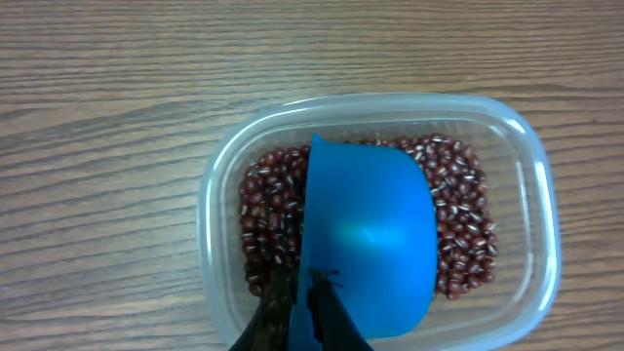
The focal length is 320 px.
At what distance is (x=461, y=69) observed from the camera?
223mm

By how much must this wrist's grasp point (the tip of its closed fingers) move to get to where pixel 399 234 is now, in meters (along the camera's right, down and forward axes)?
(0.030, -0.015, 0.009)

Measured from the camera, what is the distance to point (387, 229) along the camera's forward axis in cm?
10.3

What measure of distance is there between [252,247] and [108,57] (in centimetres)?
15.0

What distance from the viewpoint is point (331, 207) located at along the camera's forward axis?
0.345 ft

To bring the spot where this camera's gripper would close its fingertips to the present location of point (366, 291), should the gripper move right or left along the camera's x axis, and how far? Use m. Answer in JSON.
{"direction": "right", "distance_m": 0.018}

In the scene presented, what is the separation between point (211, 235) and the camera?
0.406 ft

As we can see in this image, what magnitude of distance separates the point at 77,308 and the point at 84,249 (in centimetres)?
3.4

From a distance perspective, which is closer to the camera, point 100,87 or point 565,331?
point 100,87

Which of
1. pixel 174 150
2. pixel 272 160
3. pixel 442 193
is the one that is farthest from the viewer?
pixel 174 150

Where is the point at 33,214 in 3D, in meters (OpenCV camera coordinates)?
(-0.161, 0.023, 0.182)

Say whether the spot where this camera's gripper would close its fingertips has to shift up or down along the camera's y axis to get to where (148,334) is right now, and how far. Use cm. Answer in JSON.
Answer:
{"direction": "down", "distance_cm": 6.1}

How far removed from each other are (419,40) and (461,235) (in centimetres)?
13.6

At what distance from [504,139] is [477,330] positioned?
13.6cm

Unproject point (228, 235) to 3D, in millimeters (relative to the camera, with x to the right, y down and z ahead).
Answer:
(-33, 25, 129)

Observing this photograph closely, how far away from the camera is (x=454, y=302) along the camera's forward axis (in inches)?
8.38

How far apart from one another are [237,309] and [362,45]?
0.588 ft

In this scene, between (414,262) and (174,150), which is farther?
(174,150)

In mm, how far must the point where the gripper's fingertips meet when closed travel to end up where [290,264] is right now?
58

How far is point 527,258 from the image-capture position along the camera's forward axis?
150 millimetres

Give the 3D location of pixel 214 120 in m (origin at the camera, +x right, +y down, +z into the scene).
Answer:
(-0.059, -0.034, 0.199)

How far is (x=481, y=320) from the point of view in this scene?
21.5cm

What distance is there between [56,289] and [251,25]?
7.78 inches

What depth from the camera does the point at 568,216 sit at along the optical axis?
8.98 inches

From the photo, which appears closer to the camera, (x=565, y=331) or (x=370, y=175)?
(x=370, y=175)

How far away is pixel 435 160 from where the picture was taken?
17.3 cm

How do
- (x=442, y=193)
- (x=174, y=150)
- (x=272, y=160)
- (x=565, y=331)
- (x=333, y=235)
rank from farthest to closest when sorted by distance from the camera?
(x=565, y=331)
(x=174, y=150)
(x=442, y=193)
(x=272, y=160)
(x=333, y=235)
